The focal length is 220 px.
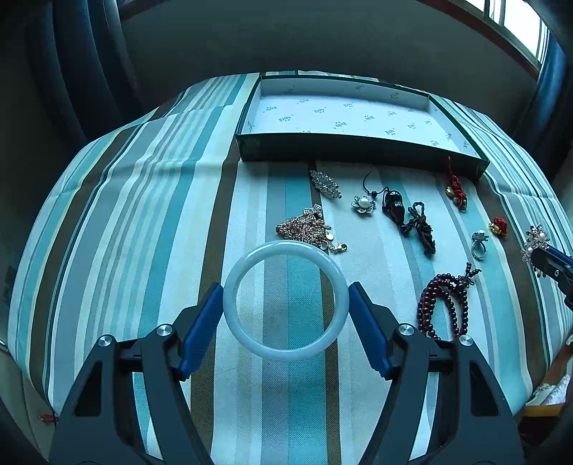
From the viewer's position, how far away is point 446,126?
27.7cm

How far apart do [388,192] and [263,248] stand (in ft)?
0.44

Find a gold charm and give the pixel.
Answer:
(496,228)

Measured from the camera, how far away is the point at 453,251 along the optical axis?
16.5cm

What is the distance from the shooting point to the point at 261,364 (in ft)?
0.41

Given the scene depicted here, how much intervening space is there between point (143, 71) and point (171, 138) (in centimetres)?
69.5

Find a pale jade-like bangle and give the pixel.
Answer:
[286, 300]

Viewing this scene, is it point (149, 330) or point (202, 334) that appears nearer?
point (202, 334)

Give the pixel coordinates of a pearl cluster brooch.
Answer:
[536,240]

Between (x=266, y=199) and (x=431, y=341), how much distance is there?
17.1 centimetres

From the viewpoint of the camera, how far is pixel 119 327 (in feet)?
0.43

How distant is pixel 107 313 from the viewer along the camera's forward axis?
0.14m

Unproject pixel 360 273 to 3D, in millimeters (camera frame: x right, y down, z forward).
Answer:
(56, 32, 160)

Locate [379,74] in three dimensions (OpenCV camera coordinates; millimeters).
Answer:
(352, -597, 622)

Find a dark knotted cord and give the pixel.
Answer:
(424, 230)

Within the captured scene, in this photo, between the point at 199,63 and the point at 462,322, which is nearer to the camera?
the point at 462,322

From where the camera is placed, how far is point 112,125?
519mm

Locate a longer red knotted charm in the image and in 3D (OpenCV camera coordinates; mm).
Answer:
(455, 191), at (195, -46, 196)

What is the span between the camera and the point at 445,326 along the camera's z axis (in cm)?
12.9

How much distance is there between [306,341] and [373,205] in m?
0.13

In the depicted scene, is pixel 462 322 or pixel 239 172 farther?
pixel 239 172

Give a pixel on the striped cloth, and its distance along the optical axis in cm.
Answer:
(143, 221), 19.0 cm

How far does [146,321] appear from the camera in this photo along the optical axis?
0.14 m
